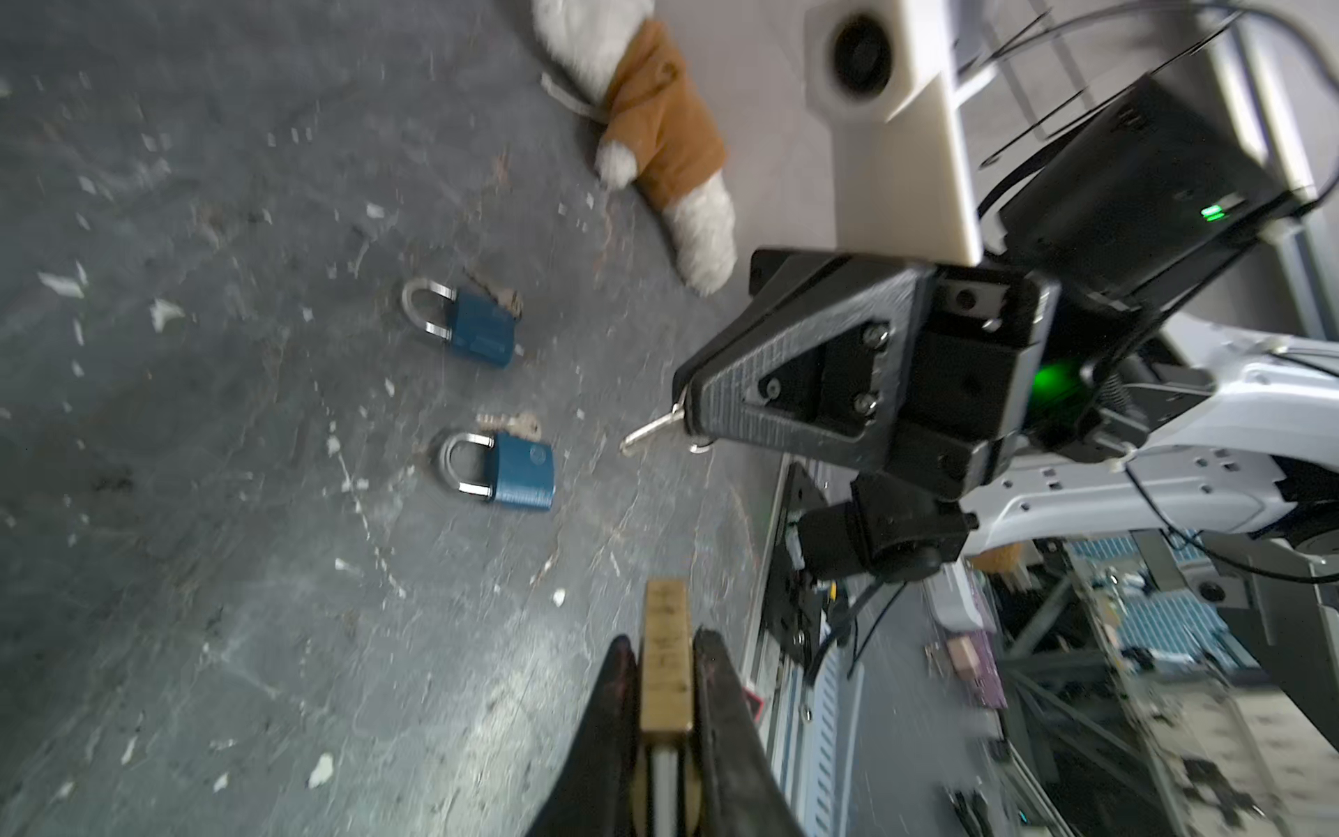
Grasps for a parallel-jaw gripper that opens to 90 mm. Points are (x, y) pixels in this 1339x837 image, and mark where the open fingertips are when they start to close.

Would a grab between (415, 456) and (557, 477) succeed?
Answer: Yes

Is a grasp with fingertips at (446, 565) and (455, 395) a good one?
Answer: No

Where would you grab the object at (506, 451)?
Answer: [[490, 530], [497, 422]]

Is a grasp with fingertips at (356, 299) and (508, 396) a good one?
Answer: No

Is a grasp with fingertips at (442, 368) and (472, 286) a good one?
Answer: Yes

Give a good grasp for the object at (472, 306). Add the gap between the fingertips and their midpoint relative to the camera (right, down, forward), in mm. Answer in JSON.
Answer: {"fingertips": [[444, 365], [470, 287]], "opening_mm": 58, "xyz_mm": [-122, -39, 271]}

